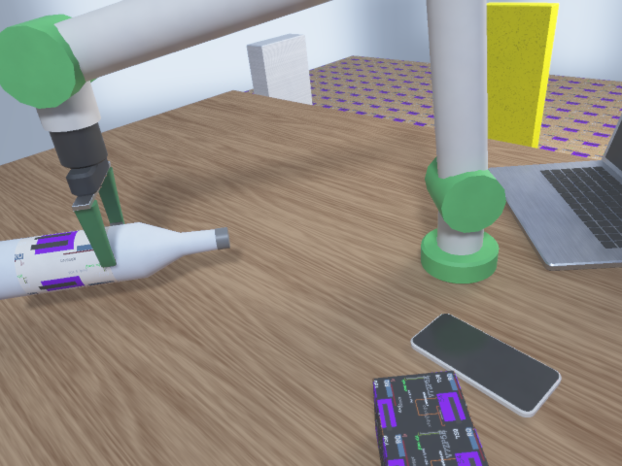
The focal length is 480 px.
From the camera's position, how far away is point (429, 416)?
39.2cm

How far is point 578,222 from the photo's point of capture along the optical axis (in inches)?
28.44

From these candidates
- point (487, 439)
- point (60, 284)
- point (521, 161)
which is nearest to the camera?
point (487, 439)

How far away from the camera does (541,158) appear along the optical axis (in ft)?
3.13

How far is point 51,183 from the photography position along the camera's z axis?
110.4 centimetres

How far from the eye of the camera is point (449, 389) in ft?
1.35

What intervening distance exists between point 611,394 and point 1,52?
0.69 meters

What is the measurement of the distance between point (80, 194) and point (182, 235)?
0.14 metres

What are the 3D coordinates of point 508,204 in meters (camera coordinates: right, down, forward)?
(0.332, -0.048, 0.795)

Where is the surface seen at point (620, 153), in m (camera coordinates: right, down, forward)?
(0.553, -0.141, 0.840)

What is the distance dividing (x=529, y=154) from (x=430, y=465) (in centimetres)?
79.2

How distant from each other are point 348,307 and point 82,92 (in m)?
0.40

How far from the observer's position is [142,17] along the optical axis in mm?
482

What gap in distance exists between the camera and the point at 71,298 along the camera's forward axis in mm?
715

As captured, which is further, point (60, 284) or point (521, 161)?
point (521, 161)

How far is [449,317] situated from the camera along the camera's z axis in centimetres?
58.2

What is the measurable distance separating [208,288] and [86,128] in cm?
27.0

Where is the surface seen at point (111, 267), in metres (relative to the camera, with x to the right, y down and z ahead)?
(-0.256, 0.044, 0.625)

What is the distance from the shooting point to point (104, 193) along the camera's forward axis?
655mm

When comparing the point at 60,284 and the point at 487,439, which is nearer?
the point at 487,439

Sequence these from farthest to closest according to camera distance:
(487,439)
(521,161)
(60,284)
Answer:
(521,161) > (60,284) > (487,439)

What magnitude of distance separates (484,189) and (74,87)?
47.1 cm
